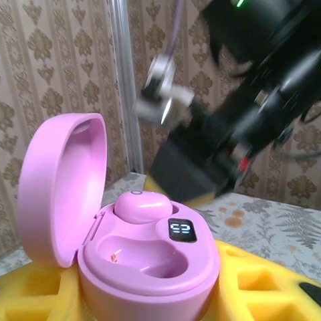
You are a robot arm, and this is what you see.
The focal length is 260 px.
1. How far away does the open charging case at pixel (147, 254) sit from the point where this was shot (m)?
0.076 m
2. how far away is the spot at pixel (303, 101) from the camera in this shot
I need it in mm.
217 mm
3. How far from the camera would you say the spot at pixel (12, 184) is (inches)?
23.0 in
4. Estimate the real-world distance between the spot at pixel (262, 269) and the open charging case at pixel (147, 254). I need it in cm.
3.1 cm
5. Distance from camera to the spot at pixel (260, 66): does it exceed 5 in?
yes
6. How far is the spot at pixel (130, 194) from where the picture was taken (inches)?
3.7 in
